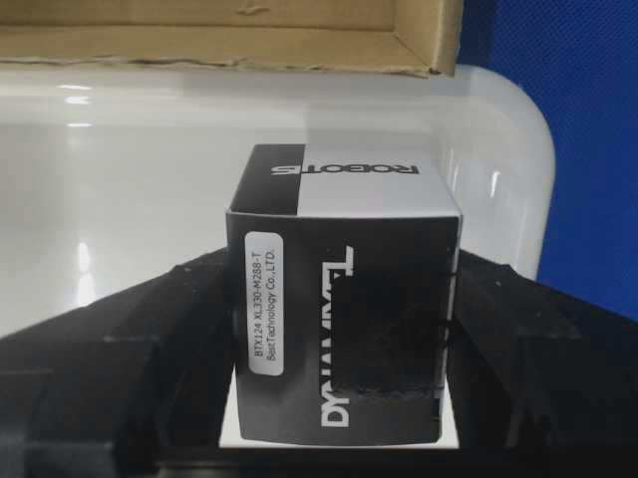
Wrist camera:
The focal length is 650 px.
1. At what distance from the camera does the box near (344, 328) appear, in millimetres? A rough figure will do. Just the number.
139
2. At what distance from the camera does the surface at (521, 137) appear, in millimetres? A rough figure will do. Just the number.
179
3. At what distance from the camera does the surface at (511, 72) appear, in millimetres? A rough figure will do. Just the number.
212
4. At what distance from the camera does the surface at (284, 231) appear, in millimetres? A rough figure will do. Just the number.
130
